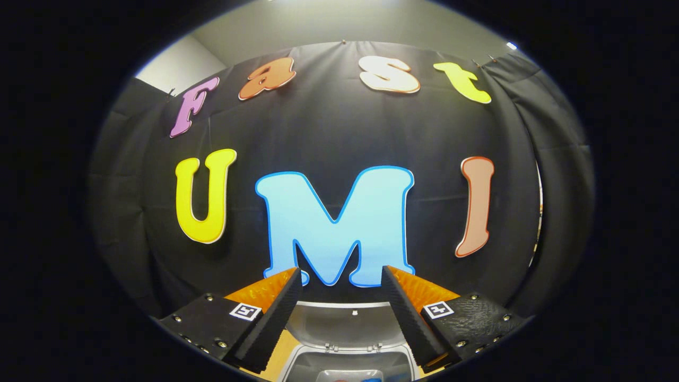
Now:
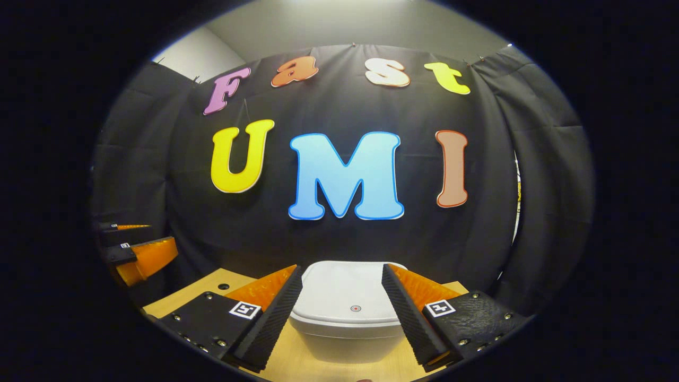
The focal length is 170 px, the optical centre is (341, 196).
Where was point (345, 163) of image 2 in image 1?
[333, 218]
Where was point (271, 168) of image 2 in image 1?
[238, 217]
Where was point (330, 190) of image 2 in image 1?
[314, 255]
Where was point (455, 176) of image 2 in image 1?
[479, 217]
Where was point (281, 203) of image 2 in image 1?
[256, 263]
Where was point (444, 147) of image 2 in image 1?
[470, 181]
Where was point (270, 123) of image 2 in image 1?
[232, 154]
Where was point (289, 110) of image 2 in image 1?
[258, 132]
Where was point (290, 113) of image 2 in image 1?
[259, 136]
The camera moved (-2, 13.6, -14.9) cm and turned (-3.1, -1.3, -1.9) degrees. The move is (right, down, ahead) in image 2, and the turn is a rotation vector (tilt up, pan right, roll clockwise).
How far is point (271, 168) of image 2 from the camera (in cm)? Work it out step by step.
Same point in image 1: (238, 217)
Lens distortion: too large to triangulate
Depth ≈ 51.3 cm
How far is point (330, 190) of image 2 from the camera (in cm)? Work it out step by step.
Same point in image 1: (314, 255)
Lens distortion: too large to triangulate
Depth ≈ 48.3 cm
